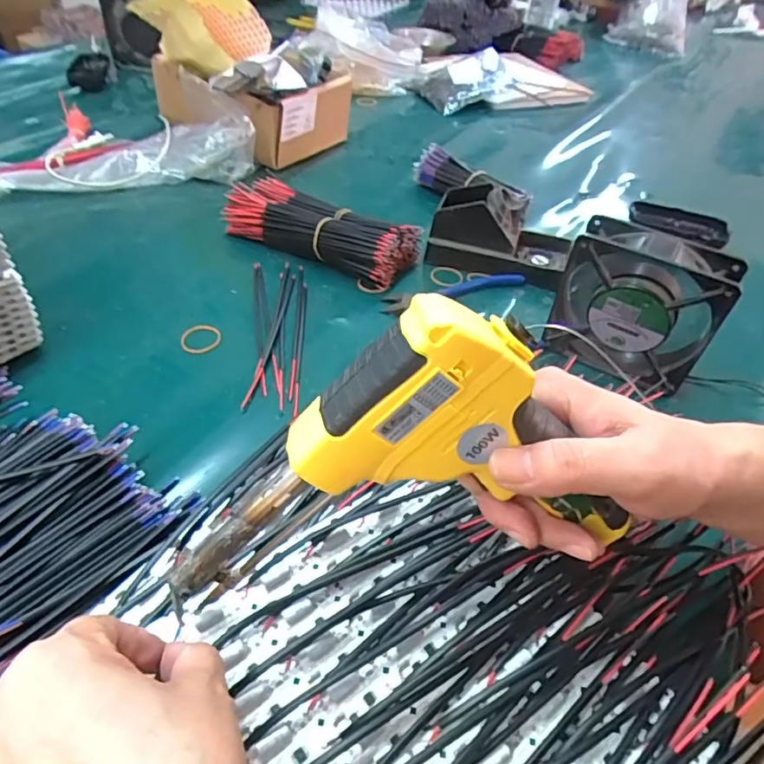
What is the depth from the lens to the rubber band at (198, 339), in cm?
48.0
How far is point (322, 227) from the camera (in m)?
0.558
